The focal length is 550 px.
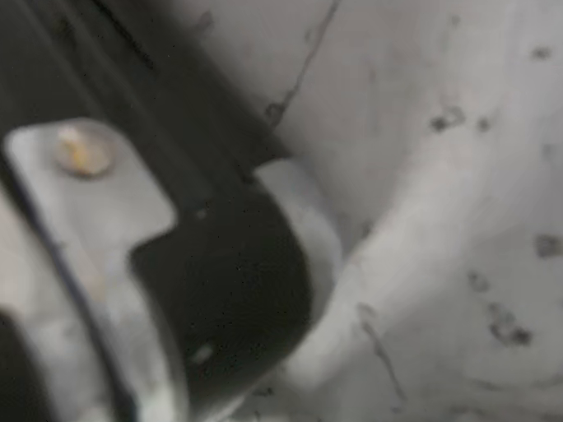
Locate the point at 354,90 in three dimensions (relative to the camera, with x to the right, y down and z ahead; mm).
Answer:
(8, -13, 68)

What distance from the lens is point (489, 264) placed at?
0.063 metres

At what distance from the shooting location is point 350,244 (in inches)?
3.00

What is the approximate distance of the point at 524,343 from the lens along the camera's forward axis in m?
0.063

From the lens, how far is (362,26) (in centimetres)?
6.5

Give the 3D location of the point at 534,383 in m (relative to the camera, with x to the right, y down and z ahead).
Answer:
(0.028, 0.018, 0.064)

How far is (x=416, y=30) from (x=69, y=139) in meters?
0.037

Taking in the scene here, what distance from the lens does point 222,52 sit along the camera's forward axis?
8.0 cm

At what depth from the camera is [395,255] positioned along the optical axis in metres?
0.072

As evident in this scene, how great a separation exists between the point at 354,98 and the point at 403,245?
1.8 centimetres

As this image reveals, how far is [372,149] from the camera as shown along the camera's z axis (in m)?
0.069

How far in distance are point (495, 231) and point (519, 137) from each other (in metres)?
0.010

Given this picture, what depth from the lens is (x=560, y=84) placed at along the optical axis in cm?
5.3

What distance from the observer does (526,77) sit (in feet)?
0.179

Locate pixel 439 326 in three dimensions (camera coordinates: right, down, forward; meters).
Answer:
(0.019, 0.014, 0.070)
